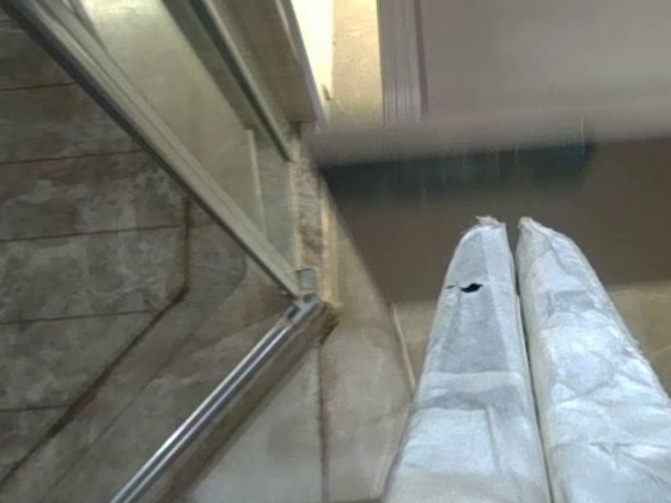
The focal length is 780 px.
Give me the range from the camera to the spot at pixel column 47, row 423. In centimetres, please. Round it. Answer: 57
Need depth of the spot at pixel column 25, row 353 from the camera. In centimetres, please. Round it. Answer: 59
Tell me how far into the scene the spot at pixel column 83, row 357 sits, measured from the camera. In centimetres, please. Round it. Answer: 58
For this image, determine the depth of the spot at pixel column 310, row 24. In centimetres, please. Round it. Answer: 66
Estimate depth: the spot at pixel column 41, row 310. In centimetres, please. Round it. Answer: 60
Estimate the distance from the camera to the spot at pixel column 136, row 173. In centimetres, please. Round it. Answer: 63
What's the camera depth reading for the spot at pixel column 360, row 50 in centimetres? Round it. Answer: 66
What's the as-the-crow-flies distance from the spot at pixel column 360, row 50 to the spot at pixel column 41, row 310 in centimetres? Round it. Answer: 33
